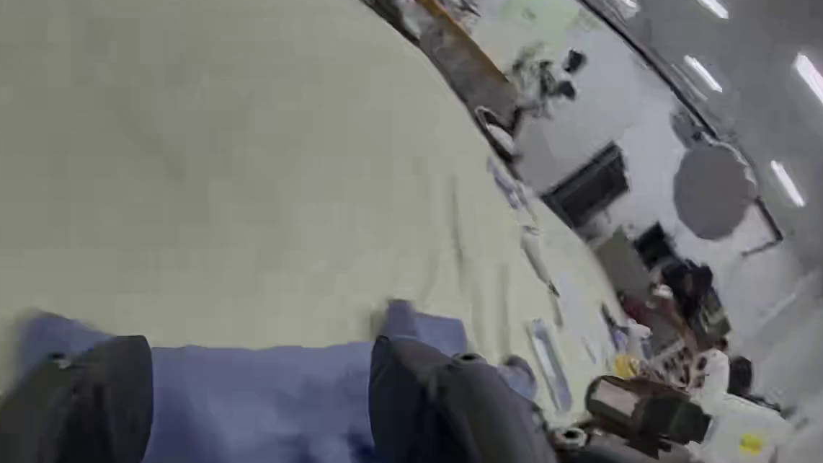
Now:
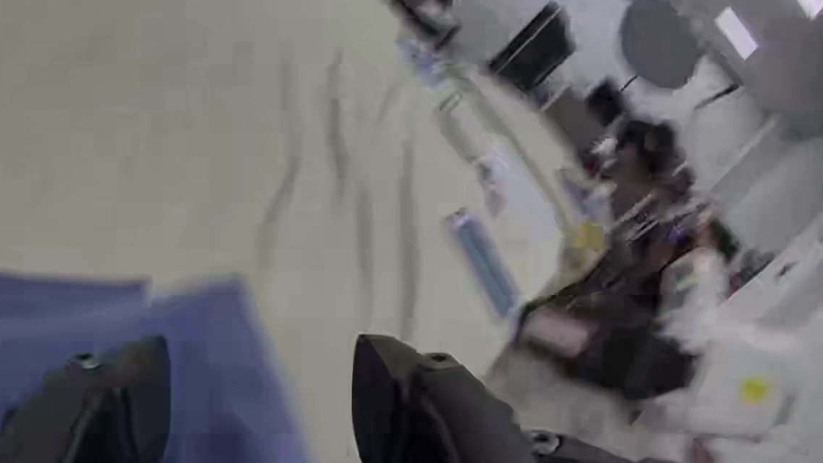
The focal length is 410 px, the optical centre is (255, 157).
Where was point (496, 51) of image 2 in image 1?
[551, 185]
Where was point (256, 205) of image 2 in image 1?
[413, 288]
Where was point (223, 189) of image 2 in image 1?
[395, 271]
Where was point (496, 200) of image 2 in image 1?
[560, 318]
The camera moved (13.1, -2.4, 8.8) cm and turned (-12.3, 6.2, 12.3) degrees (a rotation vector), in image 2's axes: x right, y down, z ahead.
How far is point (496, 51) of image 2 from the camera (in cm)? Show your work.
Match in image 1: (551, 185)
Lens distortion: too large to triangulate
Depth ≈ 445.9 cm
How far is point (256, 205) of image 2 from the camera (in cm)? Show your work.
Match in image 1: (413, 288)
Lens distortion: too large to triangulate
Depth ≈ 32.2 cm
